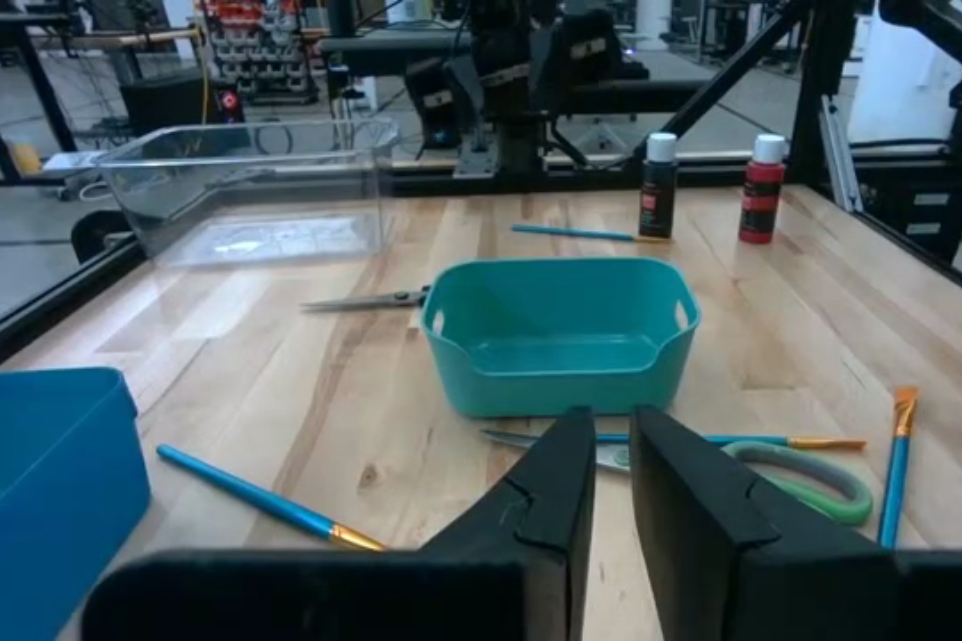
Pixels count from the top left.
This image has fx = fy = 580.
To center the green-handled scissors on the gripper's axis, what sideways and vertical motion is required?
Depth aside, aligning with the green-handled scissors needs a move of 4.9 inches right and 4.6 inches down.
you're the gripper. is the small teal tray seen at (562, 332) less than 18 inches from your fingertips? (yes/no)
Yes.
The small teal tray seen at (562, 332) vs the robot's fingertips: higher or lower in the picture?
In the picture, the small teal tray seen at (562, 332) appears higher than the robot's fingertips.
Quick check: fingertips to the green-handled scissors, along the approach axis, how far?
For the fingertips to be even with the green-handled scissors, the arm must advance 5.0 inches.
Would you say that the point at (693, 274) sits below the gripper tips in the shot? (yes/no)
No.
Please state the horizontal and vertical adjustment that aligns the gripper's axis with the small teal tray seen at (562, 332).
The in-plane displacement from the gripper axis to the small teal tray seen at (562, 332) amounts to 0.4 inches left and 3.3 inches down.
